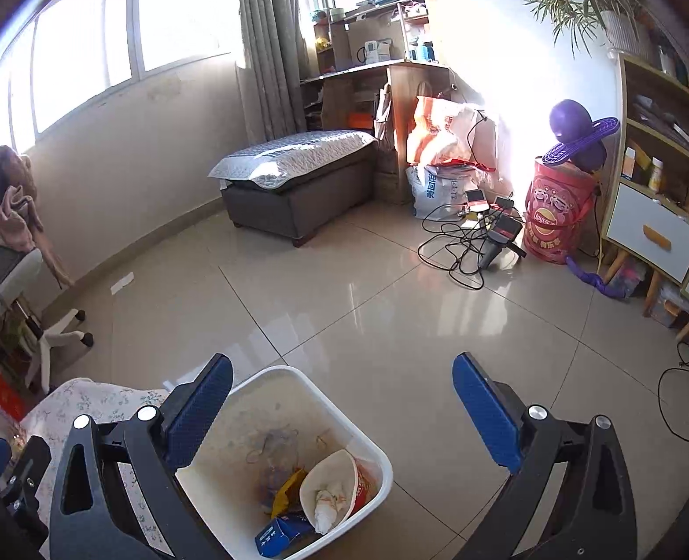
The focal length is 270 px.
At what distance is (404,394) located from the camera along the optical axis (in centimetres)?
53.8

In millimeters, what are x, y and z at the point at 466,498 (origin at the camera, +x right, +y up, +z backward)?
(219, -391, -331)

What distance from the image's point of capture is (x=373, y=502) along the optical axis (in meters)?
0.182

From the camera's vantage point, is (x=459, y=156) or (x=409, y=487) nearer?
(x=409, y=487)

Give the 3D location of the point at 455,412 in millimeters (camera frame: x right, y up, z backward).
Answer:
(229, -273, -480)

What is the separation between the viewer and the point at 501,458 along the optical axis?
60 mm

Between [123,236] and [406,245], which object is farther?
[123,236]

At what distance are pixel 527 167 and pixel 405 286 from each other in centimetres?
78.6

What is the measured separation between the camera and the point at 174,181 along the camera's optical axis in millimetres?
1359

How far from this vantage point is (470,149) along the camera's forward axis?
0.973m

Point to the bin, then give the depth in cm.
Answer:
(379, 461), 22.0 cm

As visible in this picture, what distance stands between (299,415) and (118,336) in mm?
941

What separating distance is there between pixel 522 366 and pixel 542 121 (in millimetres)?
952

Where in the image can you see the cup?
(331, 487)

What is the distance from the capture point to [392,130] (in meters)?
1.052

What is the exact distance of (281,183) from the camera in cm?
86.3

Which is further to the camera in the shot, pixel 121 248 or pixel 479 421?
pixel 121 248

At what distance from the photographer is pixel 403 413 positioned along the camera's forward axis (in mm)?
503

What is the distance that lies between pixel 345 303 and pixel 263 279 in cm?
33.3
